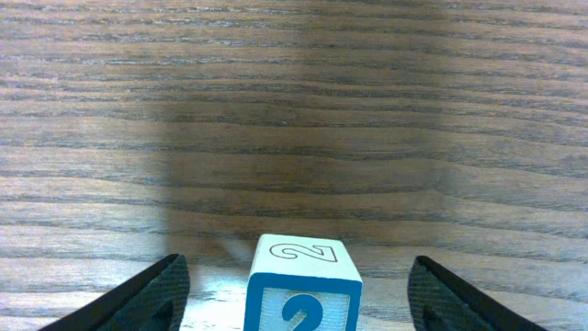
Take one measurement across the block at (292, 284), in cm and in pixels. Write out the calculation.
Actual span ~ 2.9 cm
Edges: (249, 281), (361, 290)
Span in the image = sqrt((361 - 249)**2 + (290 - 281)**2) = 112 px
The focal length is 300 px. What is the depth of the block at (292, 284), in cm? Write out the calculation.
Depth = focal length * actual span / span in the image = 300 * 2.9 / 112 = 7.8 cm
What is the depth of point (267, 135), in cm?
10.2
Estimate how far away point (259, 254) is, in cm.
8.6
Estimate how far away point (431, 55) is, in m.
0.102
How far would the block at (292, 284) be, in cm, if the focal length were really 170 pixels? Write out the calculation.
Depth = focal length * actual span / span in the image = 170 * 2.9 / 112 = 4.4 cm
